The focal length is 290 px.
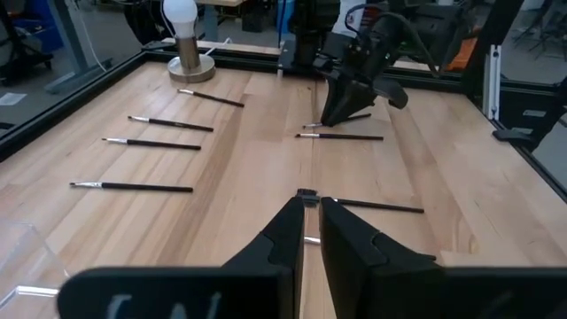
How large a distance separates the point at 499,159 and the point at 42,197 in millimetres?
618

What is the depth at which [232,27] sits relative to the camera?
2.409 meters

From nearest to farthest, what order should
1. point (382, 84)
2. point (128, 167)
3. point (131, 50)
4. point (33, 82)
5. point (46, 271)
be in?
point (46, 271) < point (128, 167) < point (382, 84) < point (33, 82) < point (131, 50)

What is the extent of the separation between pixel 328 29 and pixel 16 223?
567 mm

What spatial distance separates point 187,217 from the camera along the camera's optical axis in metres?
0.310

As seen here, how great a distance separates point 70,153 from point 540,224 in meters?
0.599

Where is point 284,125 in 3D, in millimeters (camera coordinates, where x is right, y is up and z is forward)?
(-2, 60, 472)

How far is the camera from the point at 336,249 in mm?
82

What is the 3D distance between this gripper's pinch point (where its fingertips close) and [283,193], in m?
0.240

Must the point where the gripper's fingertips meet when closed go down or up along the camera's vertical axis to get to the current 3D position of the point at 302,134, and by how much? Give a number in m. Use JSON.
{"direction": "up", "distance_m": 0.063}

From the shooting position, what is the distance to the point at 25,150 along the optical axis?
377 millimetres

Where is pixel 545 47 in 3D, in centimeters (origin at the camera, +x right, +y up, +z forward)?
(330.8, 146.3, 362.7)

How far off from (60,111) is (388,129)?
0.525 metres

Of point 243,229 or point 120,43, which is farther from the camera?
point 120,43

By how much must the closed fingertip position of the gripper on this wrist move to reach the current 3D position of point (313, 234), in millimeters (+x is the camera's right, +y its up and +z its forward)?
(19, -57, 194)

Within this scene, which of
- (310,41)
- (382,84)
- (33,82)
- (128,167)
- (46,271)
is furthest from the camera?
(33,82)

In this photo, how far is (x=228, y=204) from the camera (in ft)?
1.080

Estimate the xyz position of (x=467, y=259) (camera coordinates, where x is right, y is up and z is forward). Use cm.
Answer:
(18.7, -10.0, 29.2)

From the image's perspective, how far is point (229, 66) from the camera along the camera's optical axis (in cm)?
64.6

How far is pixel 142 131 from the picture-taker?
1.409 feet

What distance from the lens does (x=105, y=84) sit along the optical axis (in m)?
0.531

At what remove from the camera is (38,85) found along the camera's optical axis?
2.348 metres

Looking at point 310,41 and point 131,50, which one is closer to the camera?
point 310,41

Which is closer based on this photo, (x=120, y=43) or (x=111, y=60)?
(x=111, y=60)

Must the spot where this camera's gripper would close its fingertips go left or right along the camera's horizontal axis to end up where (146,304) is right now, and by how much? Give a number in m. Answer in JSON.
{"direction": "left", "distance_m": 0.027}

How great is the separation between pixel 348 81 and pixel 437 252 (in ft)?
0.880

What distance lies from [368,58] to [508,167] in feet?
0.875
